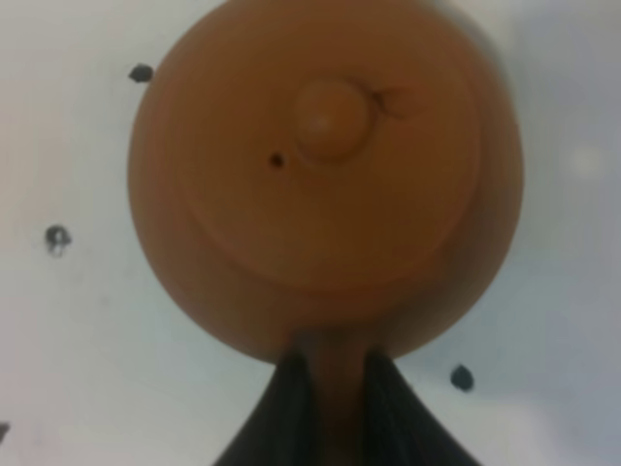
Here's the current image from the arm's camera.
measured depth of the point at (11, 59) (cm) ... 24
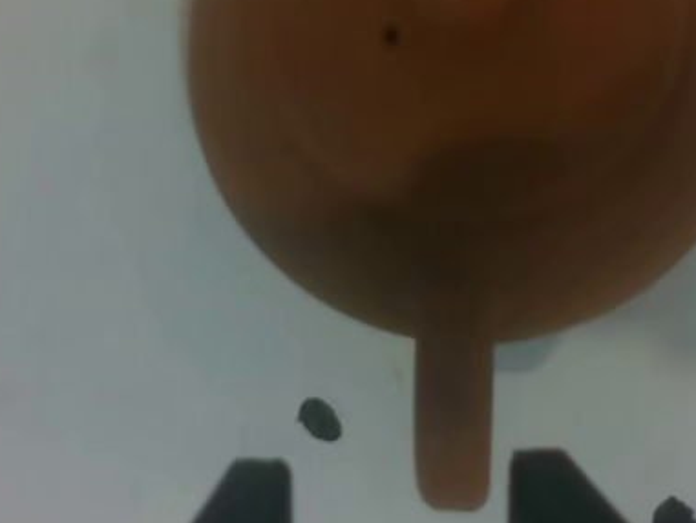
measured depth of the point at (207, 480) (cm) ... 22
